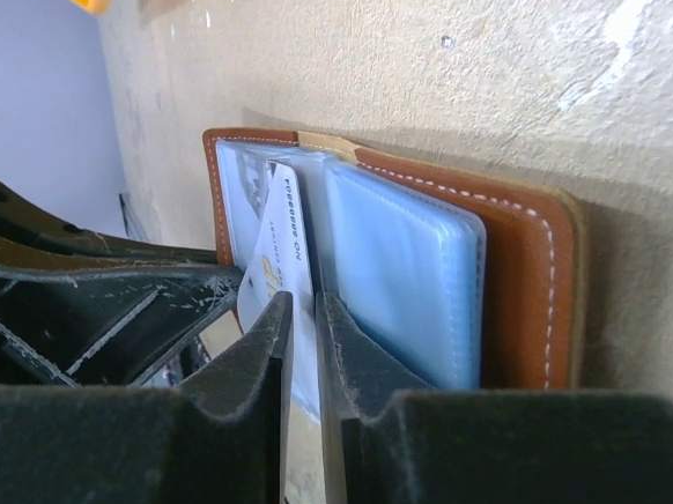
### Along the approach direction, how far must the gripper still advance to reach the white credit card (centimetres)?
1.2 cm.

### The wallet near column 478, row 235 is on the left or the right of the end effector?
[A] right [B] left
A

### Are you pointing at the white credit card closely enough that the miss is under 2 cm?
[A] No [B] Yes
B

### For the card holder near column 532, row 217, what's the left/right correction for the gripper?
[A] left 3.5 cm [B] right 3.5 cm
B

